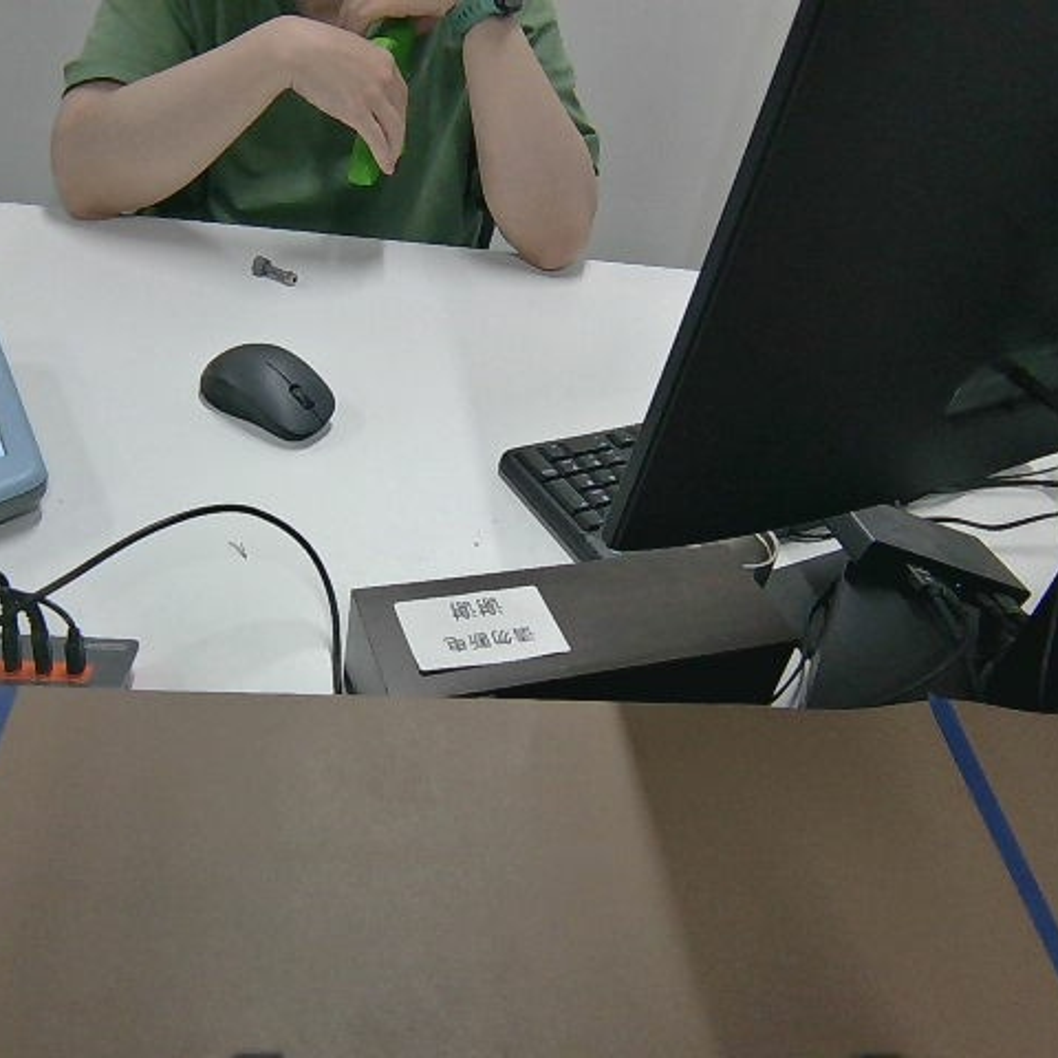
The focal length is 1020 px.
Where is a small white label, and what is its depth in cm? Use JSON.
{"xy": [494, 627], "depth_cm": 51.4}
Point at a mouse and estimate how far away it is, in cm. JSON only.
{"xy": [258, 384], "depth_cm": 72.9}
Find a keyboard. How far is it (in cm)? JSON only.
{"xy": [567, 479], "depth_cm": 71.1}
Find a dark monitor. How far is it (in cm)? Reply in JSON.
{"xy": [940, 270], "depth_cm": 41.9}
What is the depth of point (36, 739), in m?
0.383
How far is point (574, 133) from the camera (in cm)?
96.6
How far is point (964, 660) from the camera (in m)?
0.582
